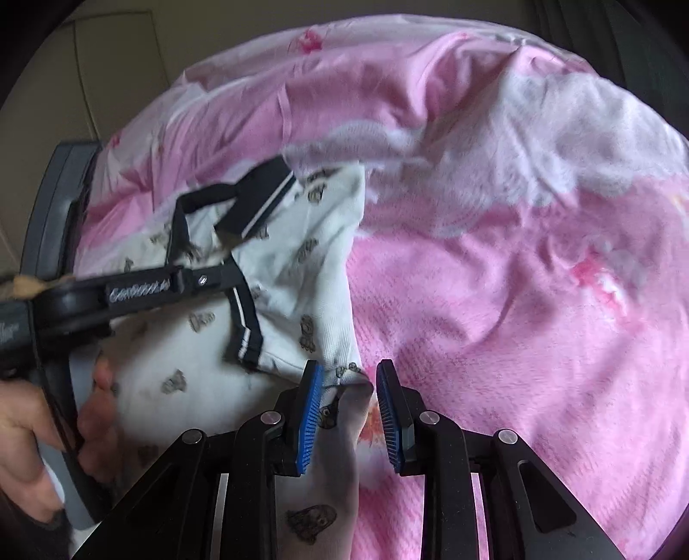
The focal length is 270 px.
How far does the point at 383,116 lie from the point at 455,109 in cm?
6.7

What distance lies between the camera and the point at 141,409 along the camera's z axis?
0.131m

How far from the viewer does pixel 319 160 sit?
233 millimetres

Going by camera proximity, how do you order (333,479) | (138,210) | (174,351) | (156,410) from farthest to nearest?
(138,210) → (174,351) → (156,410) → (333,479)

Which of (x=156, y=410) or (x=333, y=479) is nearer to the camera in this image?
(x=333, y=479)

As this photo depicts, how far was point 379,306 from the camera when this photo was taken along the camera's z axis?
0.156 metres

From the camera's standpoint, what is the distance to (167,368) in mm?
154

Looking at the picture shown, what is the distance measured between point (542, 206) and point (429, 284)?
0.108m

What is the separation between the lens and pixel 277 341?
0.149m

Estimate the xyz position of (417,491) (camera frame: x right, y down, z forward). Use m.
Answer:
(0.030, 0.084, 0.089)

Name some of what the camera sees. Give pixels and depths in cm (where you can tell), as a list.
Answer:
- beige wall [86,65]
- shirt [297,267]: 18.0 cm

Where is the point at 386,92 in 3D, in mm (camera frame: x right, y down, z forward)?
(36, -197, 200)

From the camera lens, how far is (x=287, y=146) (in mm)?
244

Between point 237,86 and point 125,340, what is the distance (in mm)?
427

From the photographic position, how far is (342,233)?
0.175 m

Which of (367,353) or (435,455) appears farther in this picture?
(367,353)

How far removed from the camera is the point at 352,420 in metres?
0.113

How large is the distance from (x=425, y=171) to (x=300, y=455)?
0.618 ft
